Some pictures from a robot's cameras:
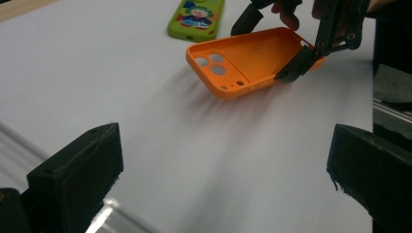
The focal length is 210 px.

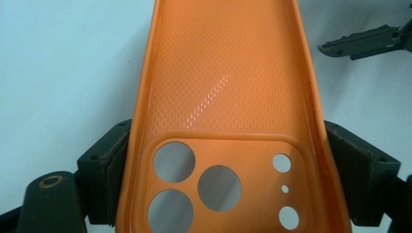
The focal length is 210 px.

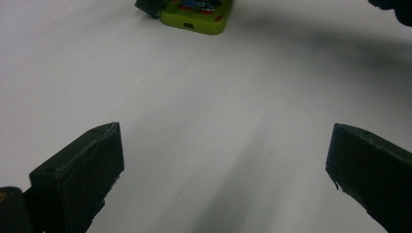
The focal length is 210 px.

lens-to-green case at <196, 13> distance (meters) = 0.23
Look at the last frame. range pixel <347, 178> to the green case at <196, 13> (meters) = 0.22
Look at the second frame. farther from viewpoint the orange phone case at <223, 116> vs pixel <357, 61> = pixel <357, 61>
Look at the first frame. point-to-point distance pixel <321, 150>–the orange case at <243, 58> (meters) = 0.13
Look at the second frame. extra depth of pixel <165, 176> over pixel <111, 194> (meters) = 0.08
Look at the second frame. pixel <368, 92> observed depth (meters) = 0.18
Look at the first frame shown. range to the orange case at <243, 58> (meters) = 0.24
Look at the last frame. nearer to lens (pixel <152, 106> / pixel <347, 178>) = pixel <347, 178>
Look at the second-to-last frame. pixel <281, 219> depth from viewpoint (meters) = 0.14
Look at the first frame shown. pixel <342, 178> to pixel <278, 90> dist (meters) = 0.21
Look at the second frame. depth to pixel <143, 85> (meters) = 0.08
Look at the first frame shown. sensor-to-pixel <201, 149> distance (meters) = 0.21
